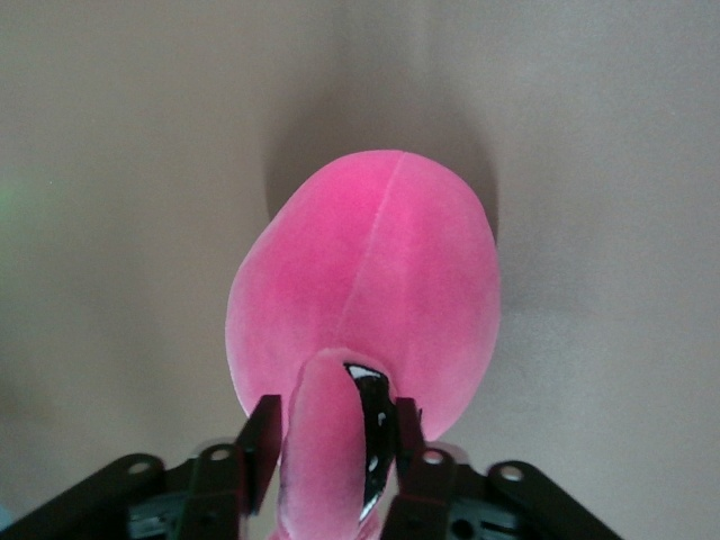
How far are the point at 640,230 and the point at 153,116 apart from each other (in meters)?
0.317

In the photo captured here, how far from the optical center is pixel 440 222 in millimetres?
194

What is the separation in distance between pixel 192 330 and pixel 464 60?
1.007 ft

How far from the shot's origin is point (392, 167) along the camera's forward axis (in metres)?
0.194

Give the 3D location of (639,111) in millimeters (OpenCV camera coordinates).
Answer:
(134, -79, 209)

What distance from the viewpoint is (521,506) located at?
9.6cm

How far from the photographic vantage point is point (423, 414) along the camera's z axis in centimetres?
18.9

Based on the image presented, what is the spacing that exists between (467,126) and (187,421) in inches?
15.72

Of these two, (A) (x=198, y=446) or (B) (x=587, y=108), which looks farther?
(A) (x=198, y=446)

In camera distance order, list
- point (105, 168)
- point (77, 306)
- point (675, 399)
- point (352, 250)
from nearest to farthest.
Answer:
point (352, 250) < point (675, 399) < point (105, 168) < point (77, 306)

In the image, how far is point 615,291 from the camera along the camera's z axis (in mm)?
250

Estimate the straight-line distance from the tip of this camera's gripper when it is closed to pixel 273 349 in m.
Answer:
0.044

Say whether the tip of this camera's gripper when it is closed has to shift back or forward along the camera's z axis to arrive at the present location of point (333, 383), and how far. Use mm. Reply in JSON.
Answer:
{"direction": "back", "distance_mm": 19}

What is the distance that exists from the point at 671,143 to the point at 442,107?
11.3 cm

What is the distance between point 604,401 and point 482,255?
0.495ft

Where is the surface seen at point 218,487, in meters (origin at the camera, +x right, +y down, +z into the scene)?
(-0.033, 0.049, 0.100)

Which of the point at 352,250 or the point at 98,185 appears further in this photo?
the point at 98,185

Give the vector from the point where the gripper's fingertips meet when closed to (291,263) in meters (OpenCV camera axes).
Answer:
(-0.019, -0.067, 0.014)

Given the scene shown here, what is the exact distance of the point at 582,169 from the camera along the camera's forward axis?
228 mm

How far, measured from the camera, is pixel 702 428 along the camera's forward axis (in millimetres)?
268

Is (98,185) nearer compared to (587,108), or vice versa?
(587,108)

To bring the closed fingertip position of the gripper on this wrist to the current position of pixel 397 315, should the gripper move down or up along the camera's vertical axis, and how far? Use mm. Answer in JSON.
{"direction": "up", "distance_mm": 46}

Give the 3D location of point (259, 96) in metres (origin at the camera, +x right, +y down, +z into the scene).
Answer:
(-0.065, -0.111, 0.271)

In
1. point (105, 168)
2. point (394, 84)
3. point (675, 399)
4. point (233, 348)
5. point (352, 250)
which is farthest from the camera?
point (105, 168)

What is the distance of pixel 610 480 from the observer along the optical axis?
0.308 meters

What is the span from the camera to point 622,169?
222 mm

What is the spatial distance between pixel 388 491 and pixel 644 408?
17.7 cm
